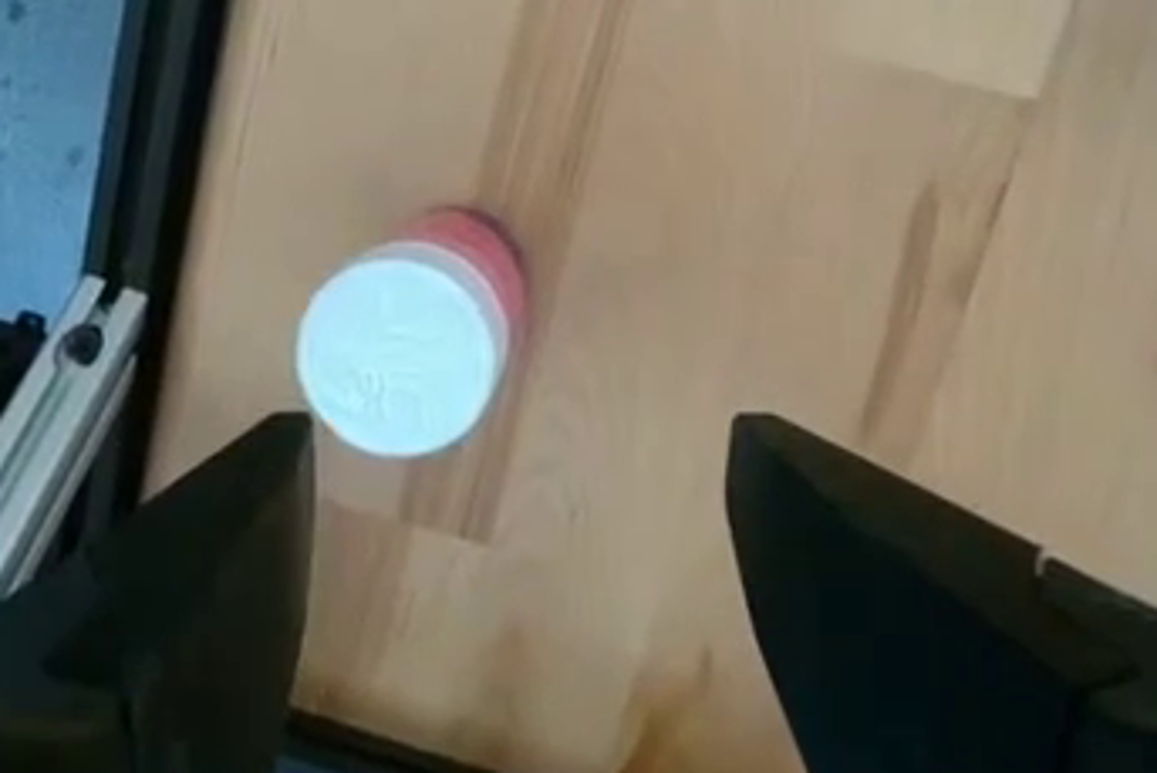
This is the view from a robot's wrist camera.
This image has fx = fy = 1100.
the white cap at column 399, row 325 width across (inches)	1.6
